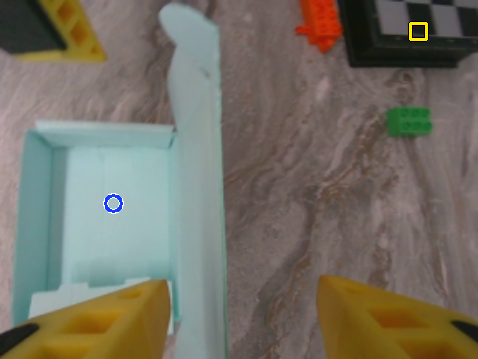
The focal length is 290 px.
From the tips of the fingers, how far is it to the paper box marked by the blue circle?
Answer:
19.7 centimeters
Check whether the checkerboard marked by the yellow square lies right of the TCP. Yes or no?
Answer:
Yes
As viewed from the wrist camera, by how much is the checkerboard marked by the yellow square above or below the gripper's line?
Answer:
8.5 centimeters up
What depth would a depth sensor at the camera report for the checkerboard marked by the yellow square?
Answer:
33.4 centimeters
